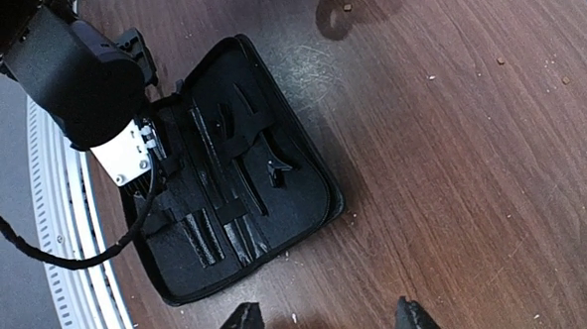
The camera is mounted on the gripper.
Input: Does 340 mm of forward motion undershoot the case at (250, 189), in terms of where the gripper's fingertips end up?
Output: no
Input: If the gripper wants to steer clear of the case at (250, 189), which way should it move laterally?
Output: right
